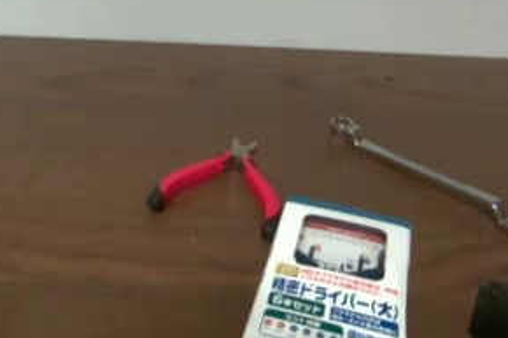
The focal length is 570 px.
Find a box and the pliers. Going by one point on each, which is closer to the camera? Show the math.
Box: pixel (333, 314), depth ≈ 28.2 cm
Pliers: pixel (195, 176), depth ≈ 40.5 cm
Depths: 28.2 < 40.5
Answer: box
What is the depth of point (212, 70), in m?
0.565
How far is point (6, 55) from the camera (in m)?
0.575
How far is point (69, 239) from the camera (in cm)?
35.4
